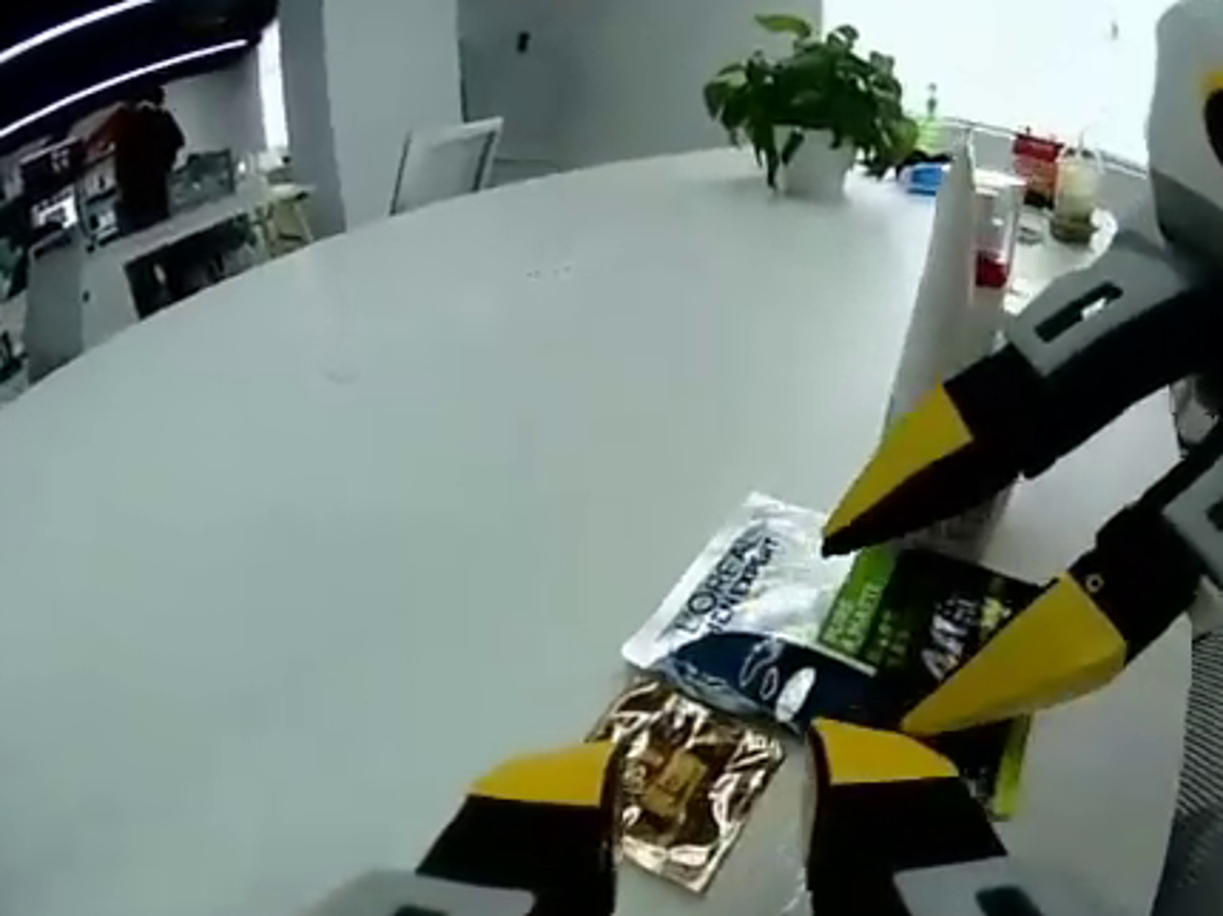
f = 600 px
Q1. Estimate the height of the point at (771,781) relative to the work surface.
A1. 0.000 meters

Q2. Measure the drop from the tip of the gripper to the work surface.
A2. 0.080 meters

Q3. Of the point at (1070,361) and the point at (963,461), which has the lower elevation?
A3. the point at (963,461)

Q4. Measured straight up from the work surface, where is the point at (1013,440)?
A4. 0.124 meters

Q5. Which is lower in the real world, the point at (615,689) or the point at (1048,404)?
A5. the point at (615,689)

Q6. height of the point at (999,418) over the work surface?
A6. 0.127 meters

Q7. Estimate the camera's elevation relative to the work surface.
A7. 0.194 meters

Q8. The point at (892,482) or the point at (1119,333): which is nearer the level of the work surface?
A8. the point at (892,482)

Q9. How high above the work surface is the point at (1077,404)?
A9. 0.134 meters

